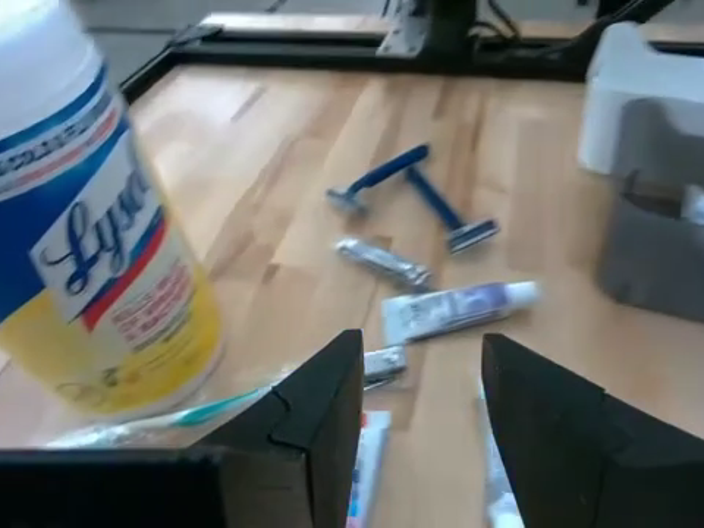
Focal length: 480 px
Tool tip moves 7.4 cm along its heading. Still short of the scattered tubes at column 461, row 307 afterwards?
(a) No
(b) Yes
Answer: (b)
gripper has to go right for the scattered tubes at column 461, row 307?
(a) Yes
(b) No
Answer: (a)
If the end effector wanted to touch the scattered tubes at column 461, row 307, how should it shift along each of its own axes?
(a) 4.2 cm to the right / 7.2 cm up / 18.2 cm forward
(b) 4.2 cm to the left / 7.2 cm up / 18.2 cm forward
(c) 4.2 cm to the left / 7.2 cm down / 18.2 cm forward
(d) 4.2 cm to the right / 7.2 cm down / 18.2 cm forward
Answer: (d)
